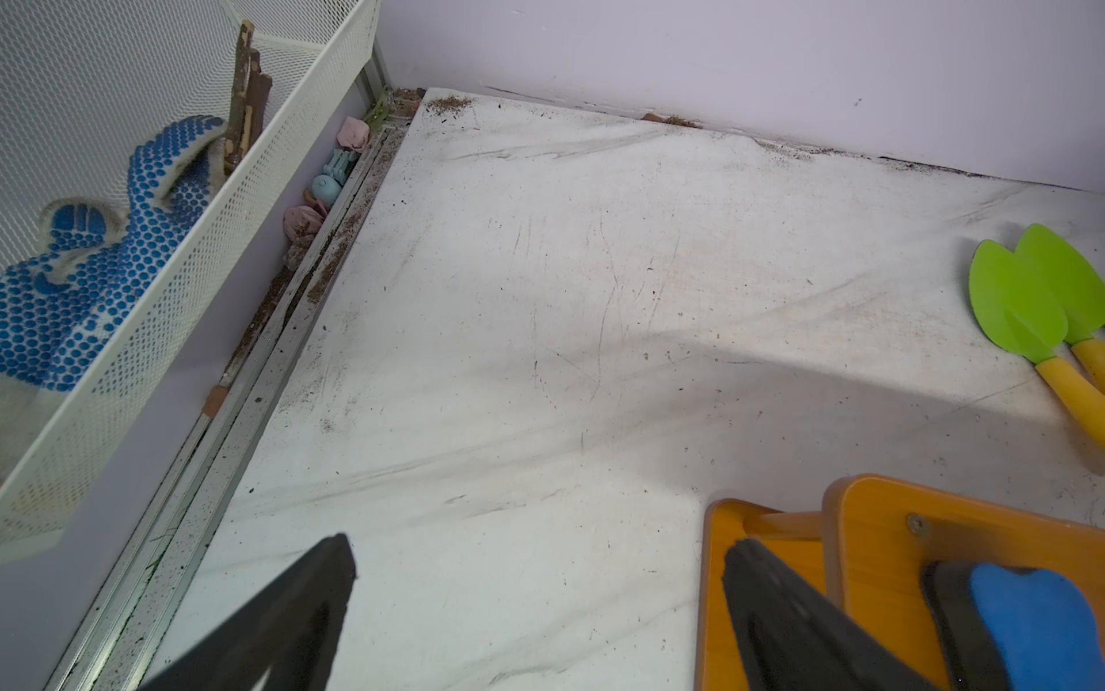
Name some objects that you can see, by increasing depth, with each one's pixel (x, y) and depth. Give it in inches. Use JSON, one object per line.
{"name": "orange wooden box", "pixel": [871, 539], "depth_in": 6.0}
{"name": "brown wooden stick", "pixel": [236, 118], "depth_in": 8.9}
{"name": "brown wooden stick", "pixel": [260, 84], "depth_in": 9.5}

